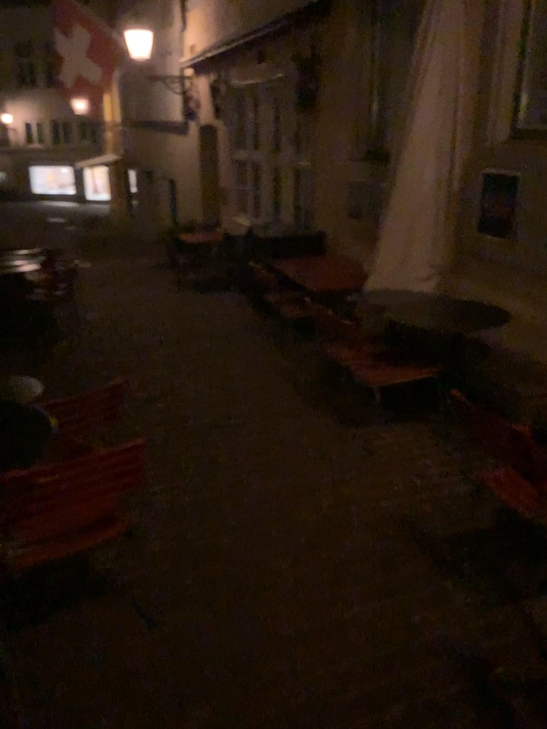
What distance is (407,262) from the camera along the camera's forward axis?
4.45 m

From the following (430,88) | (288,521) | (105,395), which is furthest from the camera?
(430,88)

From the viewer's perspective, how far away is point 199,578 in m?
2.46

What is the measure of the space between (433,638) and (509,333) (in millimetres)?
2318

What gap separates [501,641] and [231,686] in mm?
897

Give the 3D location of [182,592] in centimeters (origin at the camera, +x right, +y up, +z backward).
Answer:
(-35, -91, -237)

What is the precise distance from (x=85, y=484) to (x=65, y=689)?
2.09ft

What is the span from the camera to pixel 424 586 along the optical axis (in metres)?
2.32

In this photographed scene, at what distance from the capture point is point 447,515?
9.22 feet

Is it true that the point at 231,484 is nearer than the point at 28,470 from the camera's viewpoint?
No

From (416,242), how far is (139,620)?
3.18 meters

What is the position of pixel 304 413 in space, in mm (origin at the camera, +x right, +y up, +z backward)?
(221, -383, -4168)

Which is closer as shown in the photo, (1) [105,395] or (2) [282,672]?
(2) [282,672]

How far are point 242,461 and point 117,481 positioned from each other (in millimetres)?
1589

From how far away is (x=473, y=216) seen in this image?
14.5 feet

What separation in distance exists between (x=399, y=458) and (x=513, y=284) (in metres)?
1.48

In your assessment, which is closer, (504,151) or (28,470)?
(28,470)

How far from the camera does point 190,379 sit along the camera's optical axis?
4926 mm

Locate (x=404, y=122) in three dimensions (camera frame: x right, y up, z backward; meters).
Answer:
(0.92, 1.63, -4.27)

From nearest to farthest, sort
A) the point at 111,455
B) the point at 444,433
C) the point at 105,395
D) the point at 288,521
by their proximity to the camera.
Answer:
the point at 111,455
the point at 105,395
the point at 288,521
the point at 444,433

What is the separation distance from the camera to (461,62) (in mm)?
4125

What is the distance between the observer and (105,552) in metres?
2.57

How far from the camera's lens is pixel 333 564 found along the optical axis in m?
2.51
